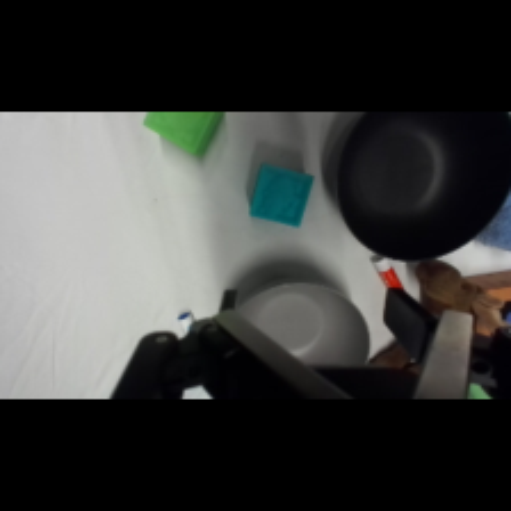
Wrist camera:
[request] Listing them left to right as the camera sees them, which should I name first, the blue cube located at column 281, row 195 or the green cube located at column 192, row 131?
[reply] The green cube
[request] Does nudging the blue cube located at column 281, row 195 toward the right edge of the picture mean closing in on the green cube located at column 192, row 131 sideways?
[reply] No
